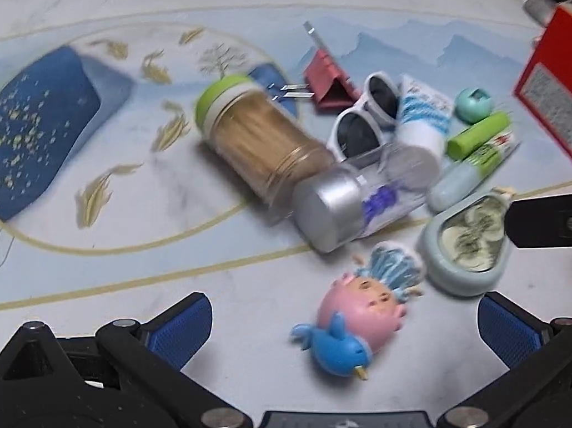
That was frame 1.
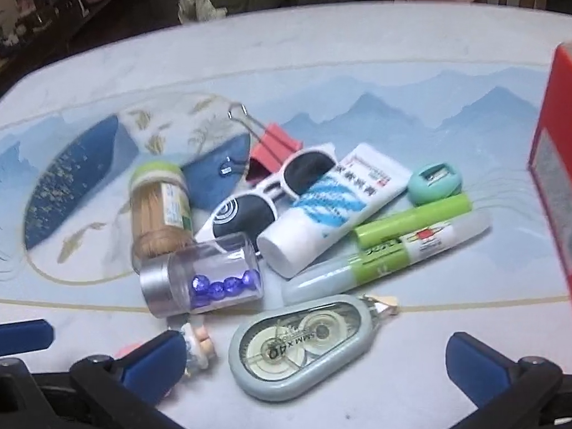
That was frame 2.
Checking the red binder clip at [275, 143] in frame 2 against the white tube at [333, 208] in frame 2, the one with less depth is the white tube.
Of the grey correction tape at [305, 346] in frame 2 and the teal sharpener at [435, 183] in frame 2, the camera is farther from the teal sharpener.
